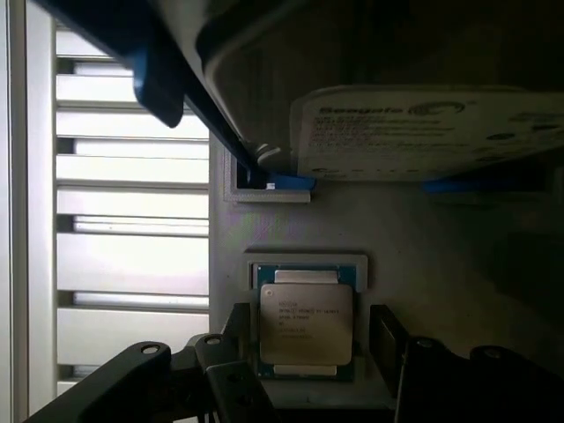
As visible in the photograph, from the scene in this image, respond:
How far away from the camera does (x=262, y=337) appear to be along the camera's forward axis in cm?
15.7

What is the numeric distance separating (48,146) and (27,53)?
0.05 m

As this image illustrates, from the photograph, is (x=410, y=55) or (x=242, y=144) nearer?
(x=410, y=55)

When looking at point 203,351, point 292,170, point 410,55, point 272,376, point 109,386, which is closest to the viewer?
point 410,55

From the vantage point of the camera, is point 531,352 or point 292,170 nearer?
point 292,170

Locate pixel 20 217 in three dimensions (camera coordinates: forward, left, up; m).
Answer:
(0.182, 0.138, -0.001)

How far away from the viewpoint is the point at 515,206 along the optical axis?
0.16 m

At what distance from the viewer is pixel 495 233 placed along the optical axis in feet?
0.54

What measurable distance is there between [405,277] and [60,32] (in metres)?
0.21

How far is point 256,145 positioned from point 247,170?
0.156ft

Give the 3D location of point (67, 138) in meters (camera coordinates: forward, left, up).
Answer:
(0.179, 0.111, 0.040)

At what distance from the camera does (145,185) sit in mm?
177

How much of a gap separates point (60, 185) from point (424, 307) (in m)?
0.20

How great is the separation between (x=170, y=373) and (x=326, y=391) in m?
0.10

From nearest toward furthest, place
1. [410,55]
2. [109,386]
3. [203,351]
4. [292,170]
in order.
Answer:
[410,55] < [109,386] < [203,351] < [292,170]

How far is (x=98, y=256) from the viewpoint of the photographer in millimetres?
180

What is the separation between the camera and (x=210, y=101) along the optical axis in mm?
61

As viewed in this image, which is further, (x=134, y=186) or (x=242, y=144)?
(x=134, y=186)

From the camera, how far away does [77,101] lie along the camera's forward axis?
0.18m

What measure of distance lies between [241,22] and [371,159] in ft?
0.24

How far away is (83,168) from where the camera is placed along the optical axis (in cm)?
17.8

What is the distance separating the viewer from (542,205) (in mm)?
163

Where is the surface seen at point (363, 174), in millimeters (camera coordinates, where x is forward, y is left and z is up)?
(138, -33, 16)
